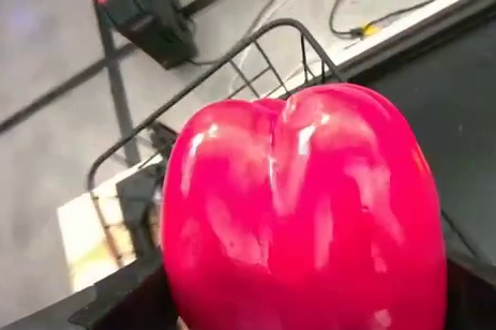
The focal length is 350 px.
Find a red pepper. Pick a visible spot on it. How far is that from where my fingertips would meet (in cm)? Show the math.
Where the fingertips would meet: at (305, 256), depth ≈ 11.0 cm
Red pepper: at (302, 229), depth ≈ 7.3 cm
Ahead = object depth − fingertip depth = 7.3 − 11.0 = -3.7 cm
Right of the fingertips ≈ -0.4 cm
Down from the fingertips ≈ -1.2 cm
Total distance = √(ahead² + right² + down²) = √((-3.7)² + (-0.4)² + (-1.2)²) = 3.9 cm
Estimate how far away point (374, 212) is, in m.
0.07
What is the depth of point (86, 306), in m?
0.07
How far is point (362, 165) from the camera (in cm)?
7.3
